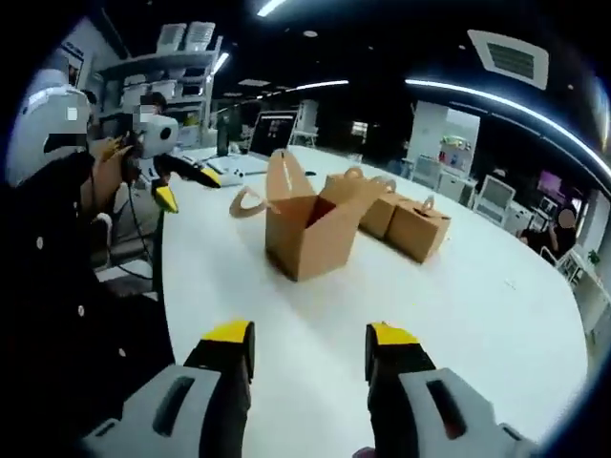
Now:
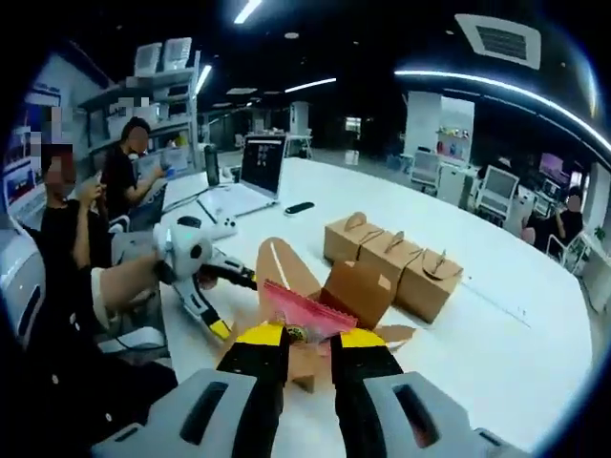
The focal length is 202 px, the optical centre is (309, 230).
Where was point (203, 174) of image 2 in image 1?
[212, 148]
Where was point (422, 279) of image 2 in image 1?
[412, 215]
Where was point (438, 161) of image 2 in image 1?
[439, 169]
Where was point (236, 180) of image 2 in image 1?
[244, 153]
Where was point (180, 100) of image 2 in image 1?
[194, 83]
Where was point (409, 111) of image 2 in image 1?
[415, 120]
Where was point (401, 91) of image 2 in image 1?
[410, 100]
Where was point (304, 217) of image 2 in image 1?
hidden
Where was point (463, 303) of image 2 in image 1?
[452, 258]
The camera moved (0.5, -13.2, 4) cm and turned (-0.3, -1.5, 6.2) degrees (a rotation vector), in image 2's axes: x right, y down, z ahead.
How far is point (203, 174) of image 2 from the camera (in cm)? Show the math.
Match in image 1: (212, 148)
Lens distortion: too large to triangulate
Depth ≈ 133.0 cm
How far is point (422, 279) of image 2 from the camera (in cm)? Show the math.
Match in image 1: (412, 215)
Lens distortion: too large to triangulate
Depth ≈ 28.8 cm
